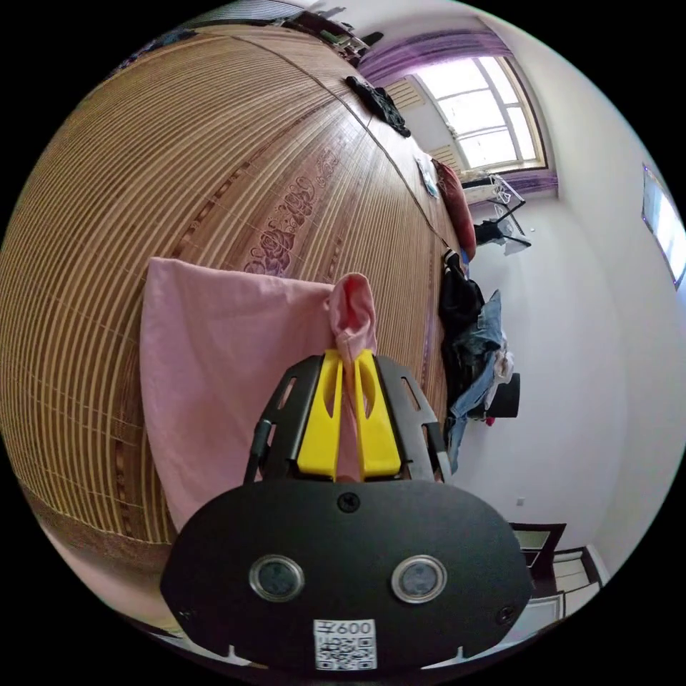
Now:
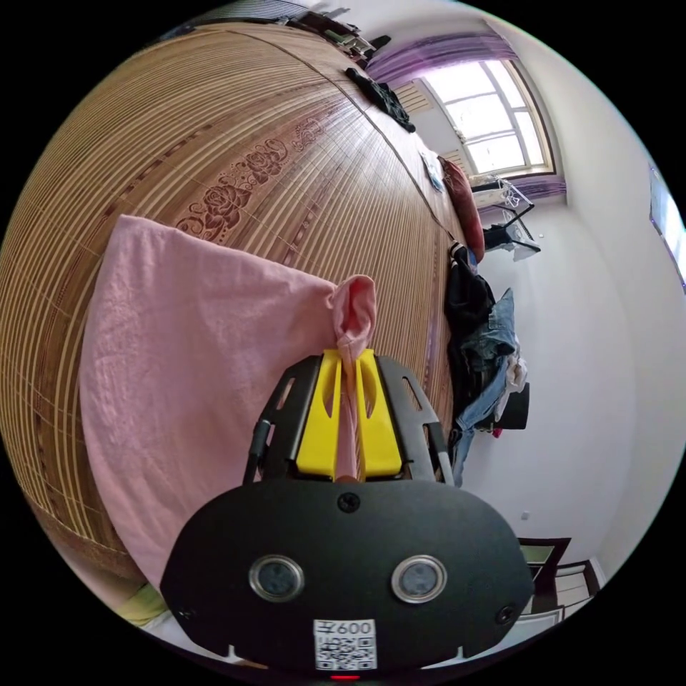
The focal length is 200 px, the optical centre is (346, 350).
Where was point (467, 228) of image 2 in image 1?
[459, 229]
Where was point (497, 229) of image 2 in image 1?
[489, 224]
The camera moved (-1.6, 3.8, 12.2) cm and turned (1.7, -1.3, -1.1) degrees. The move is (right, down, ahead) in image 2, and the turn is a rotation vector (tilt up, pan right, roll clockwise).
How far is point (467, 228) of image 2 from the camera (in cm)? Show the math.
Same point in image 1: (459, 229)
Lens distortion: too large to triangulate
Estimated depth ≈ 188.3 cm
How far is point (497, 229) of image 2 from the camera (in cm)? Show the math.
Same point in image 1: (489, 224)
Lens distortion: too large to triangulate
Estimated depth ≈ 337.6 cm
